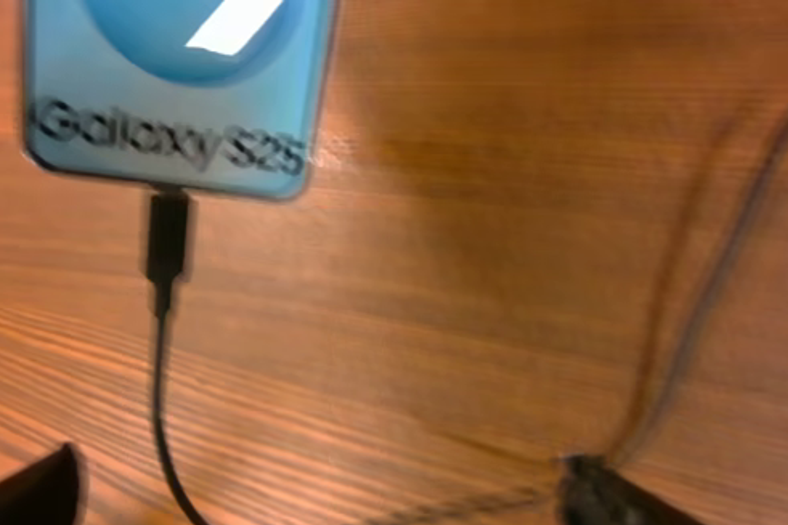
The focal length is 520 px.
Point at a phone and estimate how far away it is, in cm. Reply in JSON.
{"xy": [172, 82], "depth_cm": 12.6}
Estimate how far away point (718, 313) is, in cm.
20.9
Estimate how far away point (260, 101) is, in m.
0.133
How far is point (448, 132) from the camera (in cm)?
24.7
